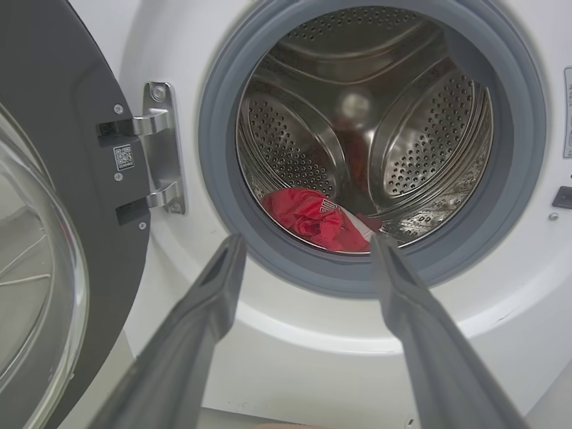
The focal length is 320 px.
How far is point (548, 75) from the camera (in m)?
0.265
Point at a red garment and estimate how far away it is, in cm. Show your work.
Location: (309, 215)
Edge pixels: (306, 239), (329, 200)
Apparent size = √((329 − 306)² + (239 − 200)²) = 45 px
Actual size ≈ 7.1 cm
Depth = focal length × actual size ÷ apparent size = 320 × 7.1 ÷ 45 = 50.5 cm
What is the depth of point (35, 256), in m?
0.234
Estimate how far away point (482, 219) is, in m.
0.347
